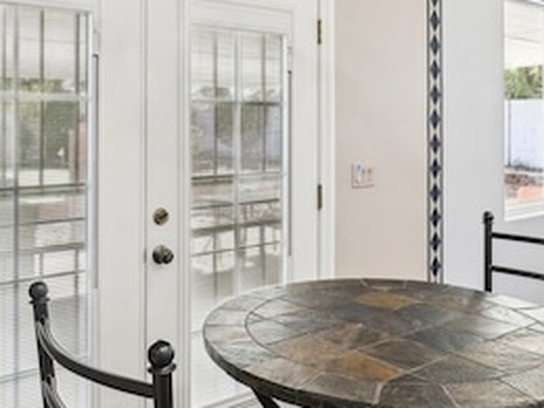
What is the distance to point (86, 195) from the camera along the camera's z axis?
86.9 inches

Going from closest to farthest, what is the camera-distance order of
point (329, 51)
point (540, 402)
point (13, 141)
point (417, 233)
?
1. point (540, 402)
2. point (13, 141)
3. point (329, 51)
4. point (417, 233)

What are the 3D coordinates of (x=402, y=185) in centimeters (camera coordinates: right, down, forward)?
(65, -11, 330)

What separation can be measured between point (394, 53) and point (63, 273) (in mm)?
1928

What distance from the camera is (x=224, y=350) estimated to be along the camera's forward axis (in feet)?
4.94

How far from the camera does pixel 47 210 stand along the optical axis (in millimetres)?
2122

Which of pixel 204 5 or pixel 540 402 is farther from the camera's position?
pixel 204 5

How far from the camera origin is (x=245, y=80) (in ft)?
8.51

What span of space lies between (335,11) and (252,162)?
0.84 m

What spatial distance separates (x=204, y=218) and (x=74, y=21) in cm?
89

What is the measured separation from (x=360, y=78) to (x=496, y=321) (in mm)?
1587

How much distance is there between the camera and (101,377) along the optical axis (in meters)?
1.13

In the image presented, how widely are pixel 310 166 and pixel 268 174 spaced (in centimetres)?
23

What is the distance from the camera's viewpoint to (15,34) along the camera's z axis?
1.99 m

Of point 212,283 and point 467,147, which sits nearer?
point 212,283

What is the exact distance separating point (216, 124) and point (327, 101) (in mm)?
602

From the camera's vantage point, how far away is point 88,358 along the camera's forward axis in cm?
229

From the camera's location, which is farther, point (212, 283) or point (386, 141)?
point (386, 141)

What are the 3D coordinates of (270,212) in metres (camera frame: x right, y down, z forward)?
(-0.01, 0.03, 2.76)

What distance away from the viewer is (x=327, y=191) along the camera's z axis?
2922mm

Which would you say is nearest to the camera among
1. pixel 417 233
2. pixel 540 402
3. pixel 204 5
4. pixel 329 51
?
pixel 540 402

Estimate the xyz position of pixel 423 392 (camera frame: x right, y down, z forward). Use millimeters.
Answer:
(285, 351, 1297)

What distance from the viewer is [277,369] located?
140cm
